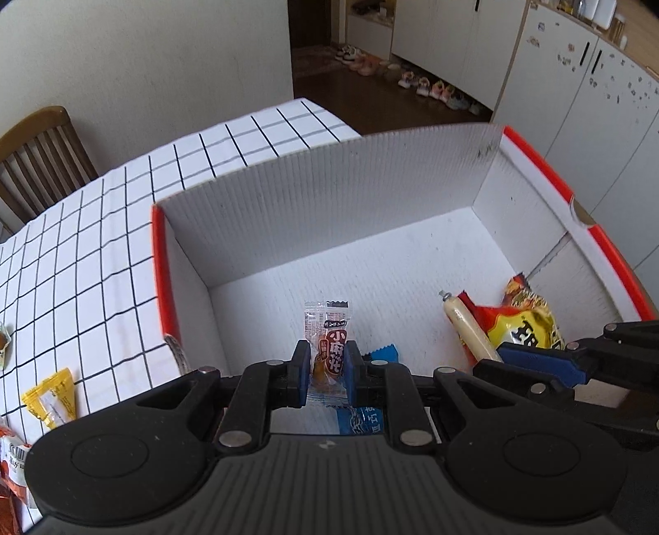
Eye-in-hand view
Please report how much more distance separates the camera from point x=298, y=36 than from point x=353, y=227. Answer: 186.5 centimeters
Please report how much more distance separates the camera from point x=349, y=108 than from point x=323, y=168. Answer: 153.6 centimeters
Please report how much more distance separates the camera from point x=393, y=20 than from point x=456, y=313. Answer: 149.4 centimeters
